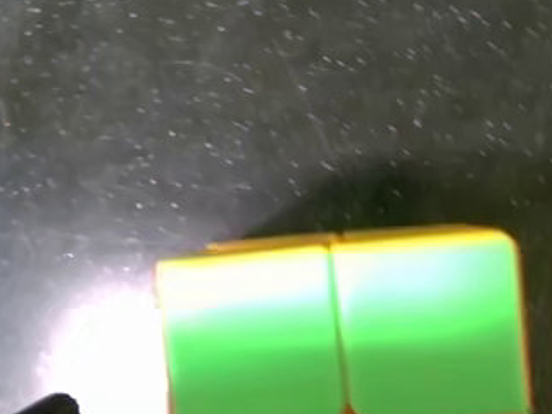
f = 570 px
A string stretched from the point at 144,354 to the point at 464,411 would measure 0.08 m.
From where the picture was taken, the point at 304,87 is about 0.13 m away.
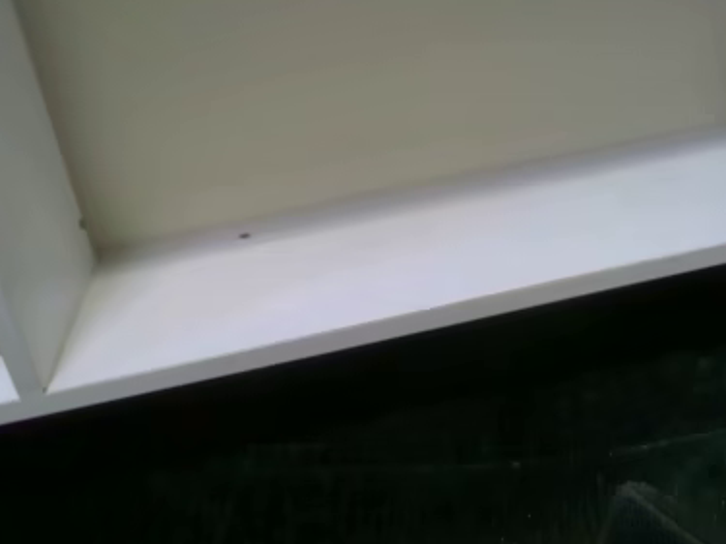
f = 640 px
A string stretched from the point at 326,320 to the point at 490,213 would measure 0.16 m.
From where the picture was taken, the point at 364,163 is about 0.48 m away.
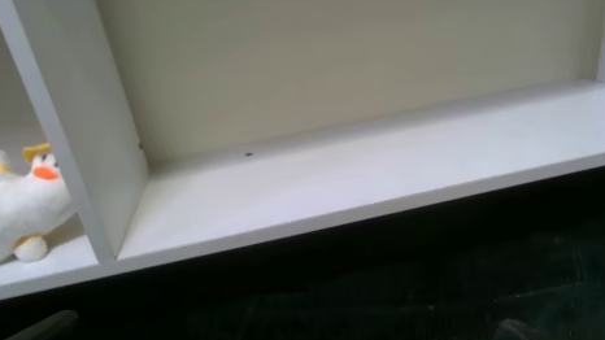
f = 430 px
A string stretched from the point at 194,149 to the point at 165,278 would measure 0.15 m.
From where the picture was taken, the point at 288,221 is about 0.31 m away.
